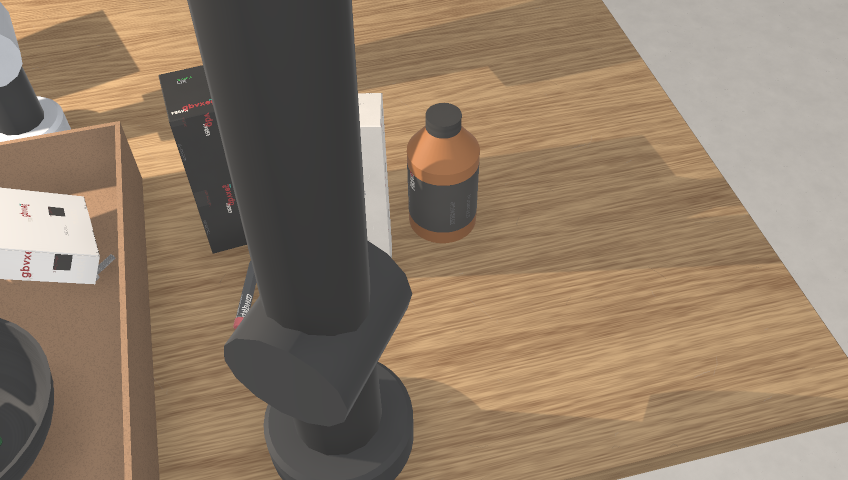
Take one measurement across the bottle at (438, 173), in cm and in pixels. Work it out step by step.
Actual size ~ 6.1 cm
Opposite edges: (407, 173), (478, 173)
Size in pixels = 478 - 407 = 71 px
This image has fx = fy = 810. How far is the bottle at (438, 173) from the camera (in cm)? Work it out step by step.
Distance from the camera = focal length * actual size / size in pixels = 810 * 6.1 / 71 = 69.6 cm
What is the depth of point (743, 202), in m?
1.90
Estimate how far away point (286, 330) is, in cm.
45.2
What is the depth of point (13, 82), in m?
0.76
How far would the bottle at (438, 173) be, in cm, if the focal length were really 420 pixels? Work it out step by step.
Distance from the camera = focal length * actual size / size in pixels = 420 * 6.1 / 71 = 36.1 cm
